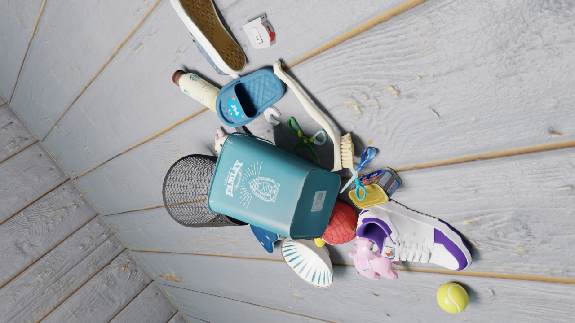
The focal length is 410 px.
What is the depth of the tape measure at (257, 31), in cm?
83.1
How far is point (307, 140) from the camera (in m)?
0.934
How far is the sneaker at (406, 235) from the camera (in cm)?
85.6
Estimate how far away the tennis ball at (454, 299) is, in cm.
91.1
